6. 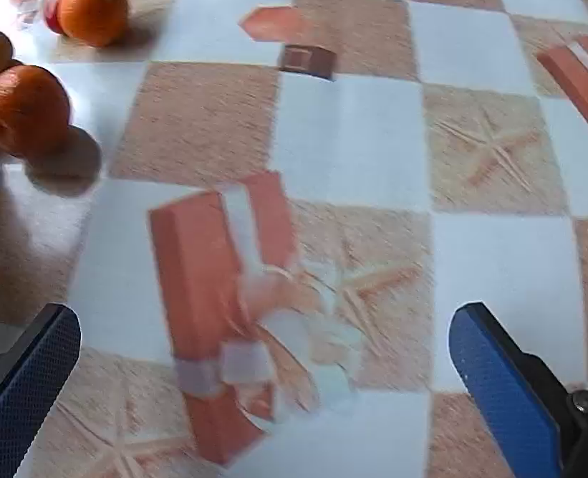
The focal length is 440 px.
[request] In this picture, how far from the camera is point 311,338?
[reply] About 139 millimetres.
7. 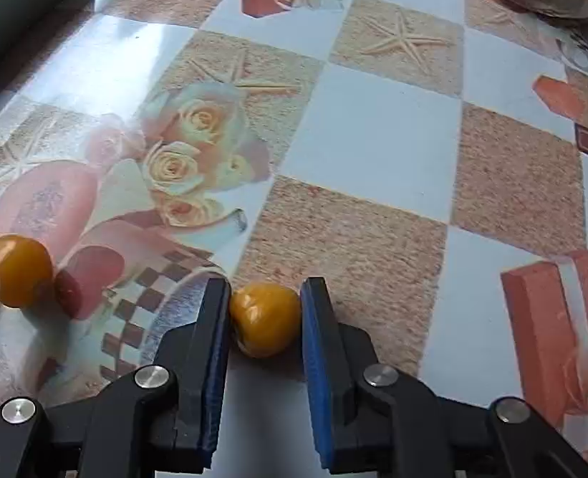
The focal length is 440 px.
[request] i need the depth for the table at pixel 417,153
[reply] About 162 millimetres.
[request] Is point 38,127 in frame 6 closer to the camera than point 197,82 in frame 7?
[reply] Yes.
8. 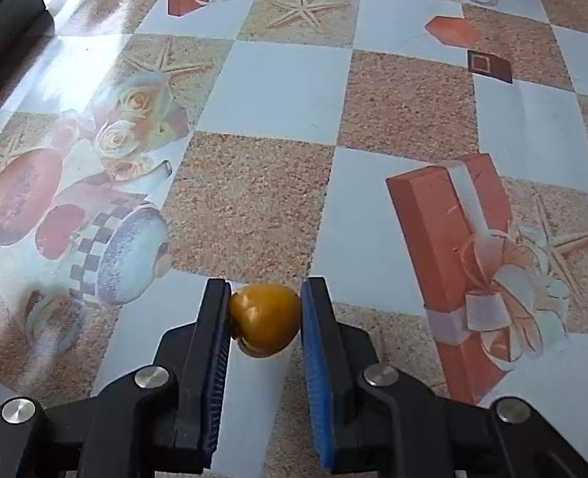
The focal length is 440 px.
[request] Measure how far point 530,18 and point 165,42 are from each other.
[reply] About 225 millimetres.
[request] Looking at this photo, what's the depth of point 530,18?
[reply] About 223 millimetres.
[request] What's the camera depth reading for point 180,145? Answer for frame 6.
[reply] About 167 millimetres.
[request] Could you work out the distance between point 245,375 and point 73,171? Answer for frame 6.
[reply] About 105 millimetres.
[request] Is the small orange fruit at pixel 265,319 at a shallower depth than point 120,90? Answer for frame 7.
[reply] Yes.
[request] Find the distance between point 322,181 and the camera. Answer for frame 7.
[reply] About 153 millimetres.
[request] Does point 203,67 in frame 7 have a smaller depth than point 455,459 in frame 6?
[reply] No.
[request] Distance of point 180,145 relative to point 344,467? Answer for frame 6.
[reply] About 131 millimetres.
